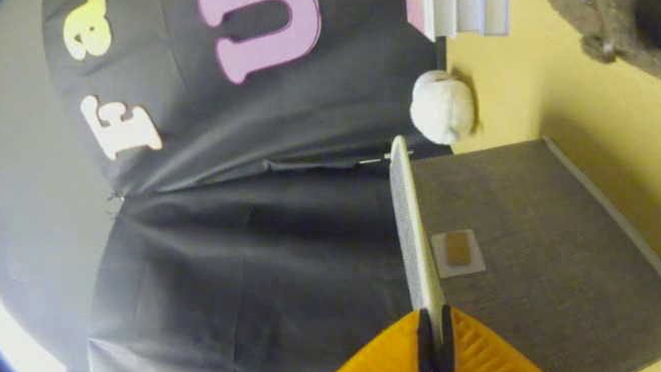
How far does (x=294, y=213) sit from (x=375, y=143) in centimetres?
34.3

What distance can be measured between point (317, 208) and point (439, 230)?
72.1 centimetres

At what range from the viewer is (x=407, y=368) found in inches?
3.59

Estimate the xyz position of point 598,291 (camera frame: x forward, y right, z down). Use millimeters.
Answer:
(135, 148, 74)

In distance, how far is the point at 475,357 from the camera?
0.293 ft

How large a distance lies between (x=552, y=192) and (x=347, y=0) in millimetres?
734

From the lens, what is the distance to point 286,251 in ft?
2.730

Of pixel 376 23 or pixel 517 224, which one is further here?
pixel 376 23

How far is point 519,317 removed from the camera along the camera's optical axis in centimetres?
14.3

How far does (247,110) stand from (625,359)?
101.5cm

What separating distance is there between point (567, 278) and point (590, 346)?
5.3 centimetres

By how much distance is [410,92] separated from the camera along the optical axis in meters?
0.874

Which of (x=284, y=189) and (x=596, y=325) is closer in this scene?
(x=596, y=325)

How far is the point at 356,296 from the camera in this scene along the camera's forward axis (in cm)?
68.0

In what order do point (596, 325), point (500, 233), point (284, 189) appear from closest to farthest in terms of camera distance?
point (596, 325) < point (500, 233) < point (284, 189)

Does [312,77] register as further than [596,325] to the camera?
Yes

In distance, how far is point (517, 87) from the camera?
352mm

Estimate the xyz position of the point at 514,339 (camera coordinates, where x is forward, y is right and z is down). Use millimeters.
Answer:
(134, 87, 93)

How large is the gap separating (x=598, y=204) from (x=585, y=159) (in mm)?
69

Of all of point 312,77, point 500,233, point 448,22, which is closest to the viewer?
point 500,233

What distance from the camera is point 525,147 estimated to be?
271mm

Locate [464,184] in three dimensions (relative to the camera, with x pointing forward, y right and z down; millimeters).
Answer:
(247, 105, -1)

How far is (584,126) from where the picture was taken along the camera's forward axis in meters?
0.224
